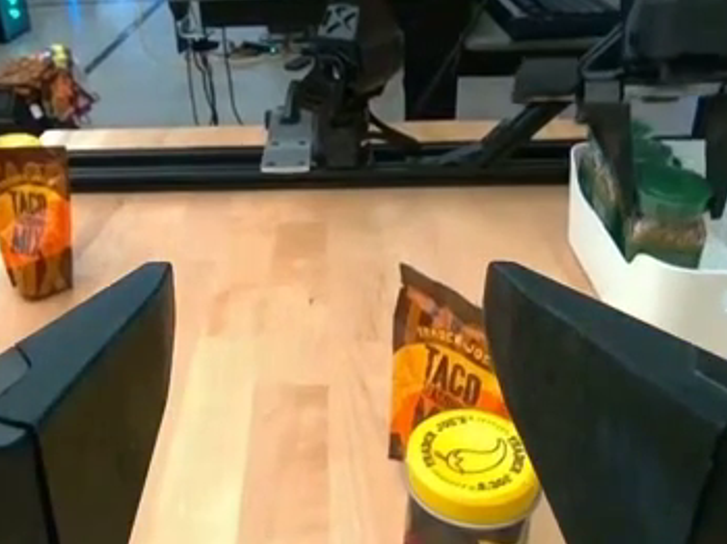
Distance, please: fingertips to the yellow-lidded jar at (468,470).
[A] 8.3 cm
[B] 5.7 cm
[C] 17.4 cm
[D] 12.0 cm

C

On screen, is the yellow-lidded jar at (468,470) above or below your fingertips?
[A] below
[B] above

A

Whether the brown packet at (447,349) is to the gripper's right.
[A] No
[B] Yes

B

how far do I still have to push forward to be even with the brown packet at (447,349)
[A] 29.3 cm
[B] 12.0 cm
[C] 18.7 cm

C

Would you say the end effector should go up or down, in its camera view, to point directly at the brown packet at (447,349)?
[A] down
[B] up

A

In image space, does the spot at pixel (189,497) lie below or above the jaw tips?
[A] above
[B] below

B

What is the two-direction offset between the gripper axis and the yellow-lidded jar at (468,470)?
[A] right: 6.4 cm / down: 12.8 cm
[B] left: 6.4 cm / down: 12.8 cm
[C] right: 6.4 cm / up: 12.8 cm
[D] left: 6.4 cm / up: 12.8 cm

A

